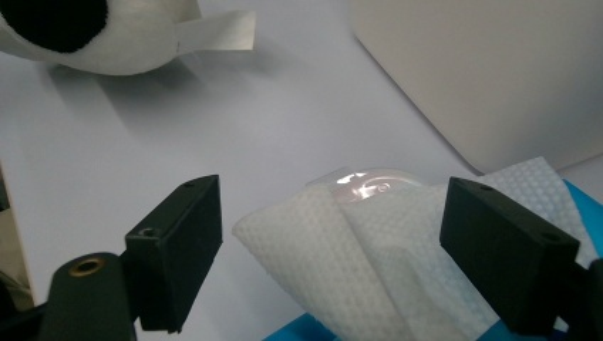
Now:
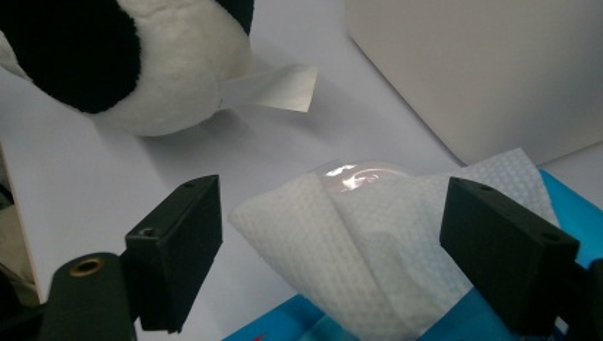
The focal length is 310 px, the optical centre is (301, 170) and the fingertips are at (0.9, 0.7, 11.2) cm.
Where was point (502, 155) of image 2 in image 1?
[522, 164]
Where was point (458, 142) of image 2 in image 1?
[470, 148]
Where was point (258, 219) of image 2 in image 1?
[265, 233]
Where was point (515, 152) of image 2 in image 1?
[536, 161]
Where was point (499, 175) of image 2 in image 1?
[520, 186]
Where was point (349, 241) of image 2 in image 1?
[365, 261]
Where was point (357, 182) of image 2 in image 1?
[368, 191]
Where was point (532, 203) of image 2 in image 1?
[559, 219]
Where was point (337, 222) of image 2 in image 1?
[351, 239]
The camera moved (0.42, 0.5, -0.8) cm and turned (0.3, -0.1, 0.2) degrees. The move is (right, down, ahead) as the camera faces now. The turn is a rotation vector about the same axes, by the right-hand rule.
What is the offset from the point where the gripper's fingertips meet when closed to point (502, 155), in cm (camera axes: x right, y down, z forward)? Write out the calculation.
Same point in image 1: (522, 164)
Lens distortion: small
Without the rotation = (522, 164) rotated by (-0.3, 0.1, -0.2) degrees = (523, 165)
Shift in x = 523 - 502 = 21 px
Pixels from centre = 523 - 301 = 222 px
Depth = (focal length * move right - pixels from centre * move ahead) / shift = (310 * 0.42 - 222 * (-0.8)) / 21 = (130.2 - (-177.6)) / 21 = 307.8 / 21 = 14.7 cm
Right of the camera = (x - centre x) * depth / focal length = (502 - 301) * 14.7 / 310 = 9.5 cm
Down from the camera = (y - centre y) * depth / focal length = (155 - 170) * 14.7 / 310 = -0.7 cm
From the fingertips = (right, down, depth) - fingertips = (9.5, -0.7, 14.7) - (0.9, 0.7, 11.2) = (8.6, -1.4, 3.5) cm
If I closed now, would that point be between the fingertips? no
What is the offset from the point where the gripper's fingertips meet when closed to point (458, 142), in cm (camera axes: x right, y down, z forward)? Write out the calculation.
Same point in image 1: (470, 148)
Lens distortion: small
Without the rotation = (470, 148) rotated by (-0.3, 0.1, -0.2) degrees = (471, 149)
Shift in x = 471 - 458 = 13 px
Pixels from centre = 471 - 301 = 170 px
Depth = (focal length * move right - pixels from centre * move ahead) / shift = (310 * 0.42 - 170 * (-0.8)) / 13 = (130.2 - (-136)) / 13 = 266.2 / 13 = 20.5 cm
Right of the camera = (x - centre x) * depth / focal length = (458 - 301) * 20.5 / 310 = 10.4 cm
Down from the camera = (y - centre y) * depth / focal length = (142 - 170) * 20.5 / 310 = -1.9 cm
From the fingertips = (right, down, depth) - fingertips = (10.4, -1.9, 20.5) - (0.9, 0.7, 11.2) = (9.5, -2.6, 9.3) cm
If I closed now, would that point be between the fingertips? no
